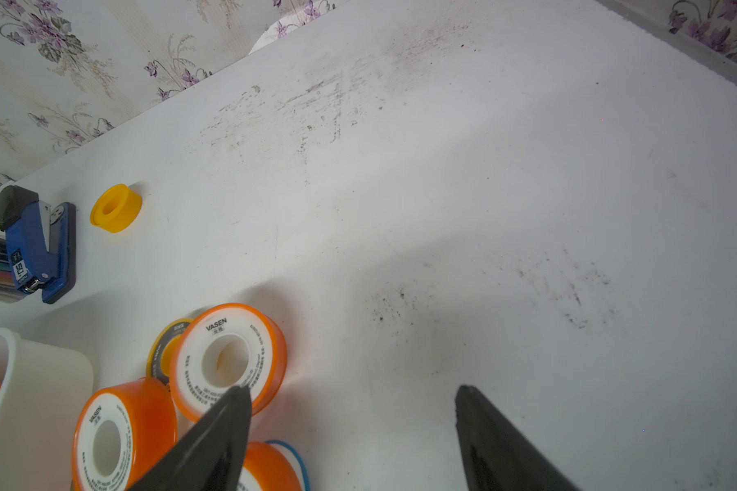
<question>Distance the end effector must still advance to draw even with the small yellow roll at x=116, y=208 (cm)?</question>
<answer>Roughly 24.4 centimetres.</answer>
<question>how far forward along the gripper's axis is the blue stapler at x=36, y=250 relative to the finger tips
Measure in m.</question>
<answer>Roughly 0.209 metres.</answer>
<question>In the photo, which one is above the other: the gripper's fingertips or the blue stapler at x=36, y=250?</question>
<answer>The blue stapler at x=36, y=250.</answer>
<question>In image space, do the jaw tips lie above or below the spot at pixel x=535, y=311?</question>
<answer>Below.</answer>
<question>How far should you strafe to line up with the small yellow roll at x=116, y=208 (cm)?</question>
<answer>27.5 centimetres to the left.</answer>
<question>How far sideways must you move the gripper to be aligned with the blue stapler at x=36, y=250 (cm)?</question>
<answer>35.2 centimetres to the left.</answer>
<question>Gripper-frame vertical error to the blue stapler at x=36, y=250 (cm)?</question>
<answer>5.7 centimetres down.</answer>
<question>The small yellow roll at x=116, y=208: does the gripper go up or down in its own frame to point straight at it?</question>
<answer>Down.</answer>
